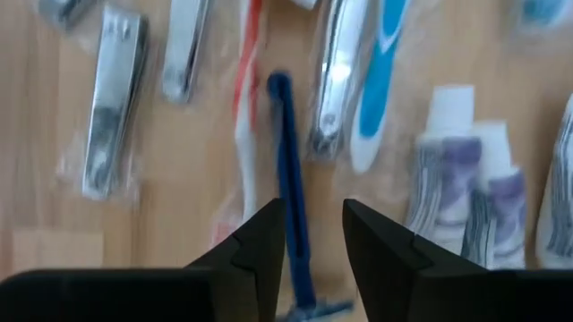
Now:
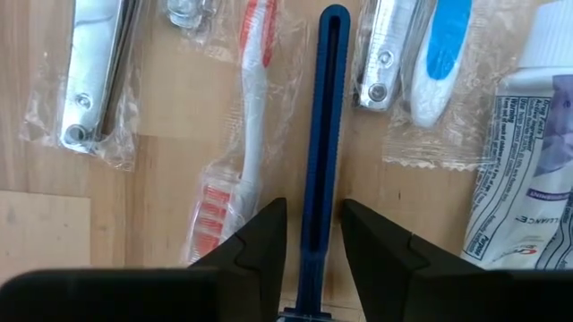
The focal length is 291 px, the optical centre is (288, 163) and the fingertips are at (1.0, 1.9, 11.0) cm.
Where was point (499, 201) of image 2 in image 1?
[421, 225]
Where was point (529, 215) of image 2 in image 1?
[439, 237]
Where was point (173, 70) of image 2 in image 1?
[169, 134]
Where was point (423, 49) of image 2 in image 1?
[357, 115]
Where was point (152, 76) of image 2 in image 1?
[153, 138]
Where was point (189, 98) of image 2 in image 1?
[182, 155]
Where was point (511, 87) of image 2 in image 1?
[422, 142]
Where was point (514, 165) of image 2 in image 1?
[428, 200]
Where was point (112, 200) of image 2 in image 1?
[121, 237]
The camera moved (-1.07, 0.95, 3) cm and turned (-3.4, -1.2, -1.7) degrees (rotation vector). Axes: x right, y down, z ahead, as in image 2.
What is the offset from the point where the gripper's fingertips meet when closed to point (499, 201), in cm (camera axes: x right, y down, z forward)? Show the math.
In image 1: (421, 225)
Lens distortion: small
Without the rotation = (421, 225) rotated by (3.4, 1.2, 1.7) degrees = (425, 212)
Disparity in x = 425 - 499 = -74 px
Pixels from centre = 425 - 288 = 137 px
Depth = (focal length · move right - pixels from centre · move ahead) / disparity = (291 · (-1.07) - 137 · 3) / (-74) = (-311.37 - 411) / (-74) = -722.37 / (-74) = 9.8 cm
Right of the camera = (x - centre x) · depth / focal length = (499 - 288) · 9.8 / 291 = 7.1 cm
Down from the camera = (y - centre y) · depth / focal length = (201 - 163) · 9.8 / 291 = 1.3 cm
From the fingertips = (right, down, depth) - fingertips = (7.1, 1.3, 9.8) - (1.0, 1.9, 11.0) = (6.1, -0.6, -1.2) cm
Between the fingers? no
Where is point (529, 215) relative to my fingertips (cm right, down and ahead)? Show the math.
In image 1: (439, 237)
Lens distortion: small
Without the rotation = (439, 237) rotated by (3.4, 1.2, 1.7) degrees = (443, 224)
Disparity in x = 443 - 529 = -86 px
Pixels from centre = 443 - 288 = 155 px
Depth = (focal length · move right - pixels from centre · move ahead) / disparity = (291 · (-1.07) - 155 · 3) / (-86) = (-311.37 - 465) / (-86) = -776.37 / (-86) = 9.0 cm
Right of the camera = (x - centre x) · depth / focal length = (529 - 288) · 9.0 / 291 = 7.5 cm
Down from the camera = (y - centre y) · depth / focal length = (215 - 163) · 9.0 / 291 = 1.6 cm
From the fingertips = (right, down, depth) - fingertips = (7.5, 1.6, 9.0) - (1.0, 1.9, 11.0) = (6.5, -0.3, -2.0) cm
Between the fingers? no
